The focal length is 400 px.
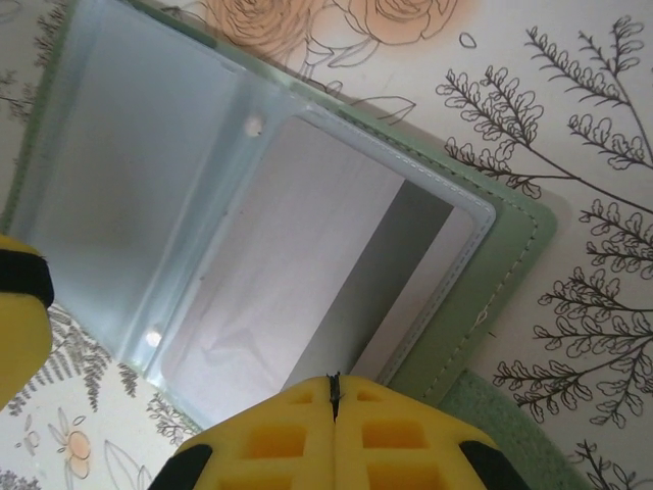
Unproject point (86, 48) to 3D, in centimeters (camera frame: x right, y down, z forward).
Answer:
(-8.3, -6.7, 13.4)

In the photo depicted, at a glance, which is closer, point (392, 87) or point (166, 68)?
point (392, 87)

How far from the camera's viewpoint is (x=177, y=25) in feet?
0.399

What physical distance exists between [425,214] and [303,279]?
3.5 cm

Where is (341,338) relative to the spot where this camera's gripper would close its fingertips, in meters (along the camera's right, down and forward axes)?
(0.002, -0.012, 0.006)

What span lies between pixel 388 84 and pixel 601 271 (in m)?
0.066

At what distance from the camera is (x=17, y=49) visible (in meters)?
0.146

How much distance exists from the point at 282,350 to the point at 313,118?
6.2 centimetres

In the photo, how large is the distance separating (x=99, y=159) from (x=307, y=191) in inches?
3.08

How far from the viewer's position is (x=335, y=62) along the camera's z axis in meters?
0.105

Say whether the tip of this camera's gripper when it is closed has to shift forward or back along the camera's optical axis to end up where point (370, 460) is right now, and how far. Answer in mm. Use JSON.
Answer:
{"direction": "back", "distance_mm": 35}

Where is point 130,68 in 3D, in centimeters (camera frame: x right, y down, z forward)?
(-6.4, -5.7, 12.7)

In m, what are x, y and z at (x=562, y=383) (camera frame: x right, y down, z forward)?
(0.053, 0.032, 0.090)

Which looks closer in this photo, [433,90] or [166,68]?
[433,90]

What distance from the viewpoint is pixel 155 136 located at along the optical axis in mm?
124

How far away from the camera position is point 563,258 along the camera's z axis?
0.089 meters

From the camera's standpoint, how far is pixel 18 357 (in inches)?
3.09

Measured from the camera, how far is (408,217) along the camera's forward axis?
0.097 metres

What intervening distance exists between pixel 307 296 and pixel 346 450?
46 millimetres

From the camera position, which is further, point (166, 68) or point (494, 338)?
point (166, 68)

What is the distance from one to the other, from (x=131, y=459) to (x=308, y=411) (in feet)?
0.328

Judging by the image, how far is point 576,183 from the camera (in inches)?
3.43

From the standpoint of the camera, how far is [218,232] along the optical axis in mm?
118

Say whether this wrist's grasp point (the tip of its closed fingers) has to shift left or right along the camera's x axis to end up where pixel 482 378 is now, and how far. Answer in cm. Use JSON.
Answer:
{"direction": "right", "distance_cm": 3.6}

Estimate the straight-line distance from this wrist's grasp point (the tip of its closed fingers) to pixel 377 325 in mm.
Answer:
19
